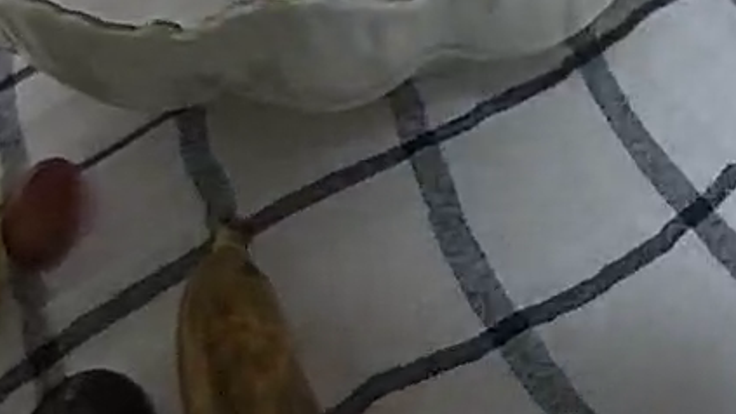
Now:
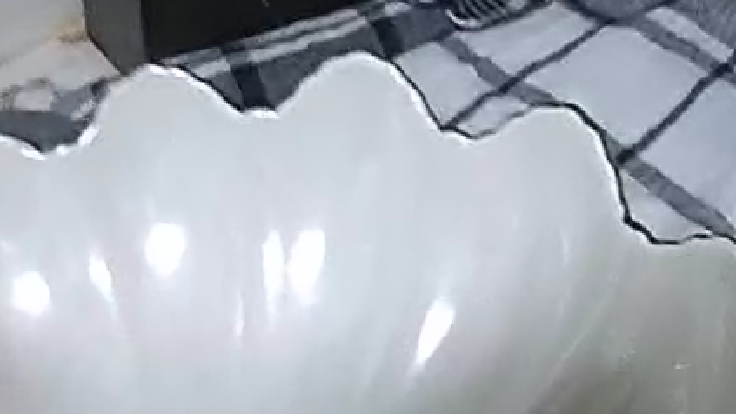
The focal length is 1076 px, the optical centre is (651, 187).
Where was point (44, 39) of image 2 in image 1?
out of view
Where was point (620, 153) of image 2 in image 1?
out of view
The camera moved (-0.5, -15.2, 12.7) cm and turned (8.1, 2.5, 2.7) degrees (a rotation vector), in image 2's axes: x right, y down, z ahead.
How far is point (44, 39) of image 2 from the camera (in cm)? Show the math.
Match in image 1: out of view, so can't triangulate
Depth: about 42.3 cm
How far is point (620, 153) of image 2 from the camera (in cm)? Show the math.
Match in image 1: out of view, so can't triangulate
Depth: about 35.4 cm
